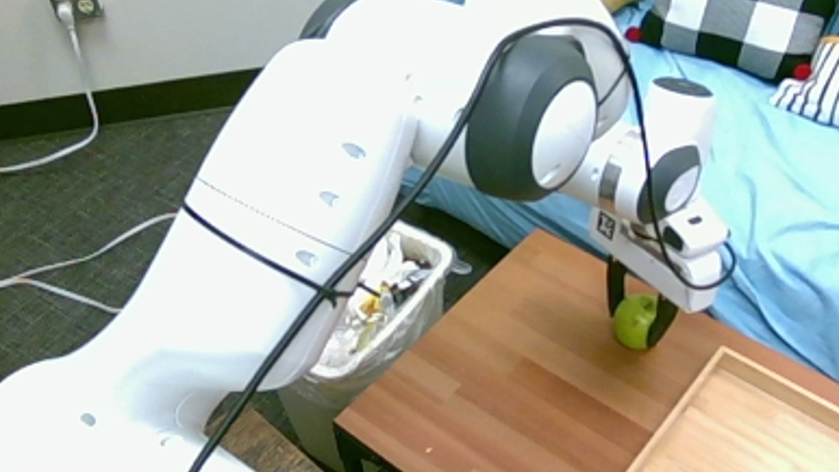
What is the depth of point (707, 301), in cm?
100.5
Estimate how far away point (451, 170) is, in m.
0.55
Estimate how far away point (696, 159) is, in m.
0.90
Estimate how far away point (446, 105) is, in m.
0.52
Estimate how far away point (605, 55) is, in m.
0.63
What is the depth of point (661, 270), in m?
1.03
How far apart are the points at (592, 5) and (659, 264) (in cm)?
47.7
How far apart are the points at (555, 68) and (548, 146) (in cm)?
4.6
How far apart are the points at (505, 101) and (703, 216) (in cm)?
54.9
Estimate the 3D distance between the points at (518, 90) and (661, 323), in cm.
62.9
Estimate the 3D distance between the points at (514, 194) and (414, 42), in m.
0.11
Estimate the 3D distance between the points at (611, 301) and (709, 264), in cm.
19.3
